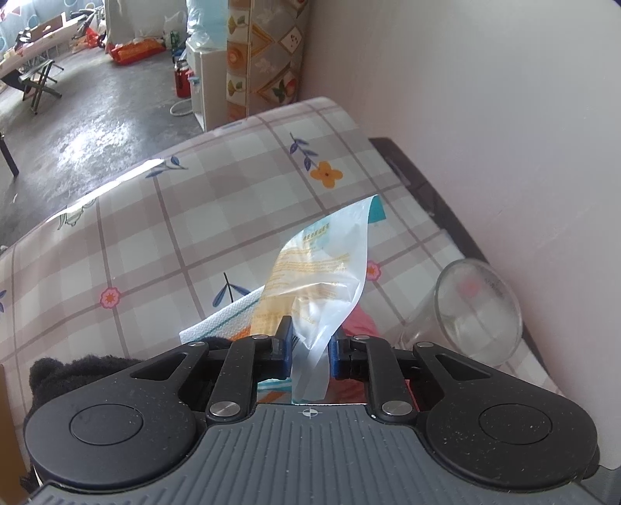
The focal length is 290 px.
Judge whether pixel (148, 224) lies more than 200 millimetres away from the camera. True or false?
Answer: True.
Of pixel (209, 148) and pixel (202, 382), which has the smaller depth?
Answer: Pixel (202, 382).
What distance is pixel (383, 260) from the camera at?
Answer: About 264 millimetres.
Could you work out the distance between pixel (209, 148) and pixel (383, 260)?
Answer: About 220 millimetres.
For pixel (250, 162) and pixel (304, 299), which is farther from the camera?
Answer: Pixel (250, 162).
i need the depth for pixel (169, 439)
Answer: About 47 millimetres.
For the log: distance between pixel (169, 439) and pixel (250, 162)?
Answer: About 283 millimetres.
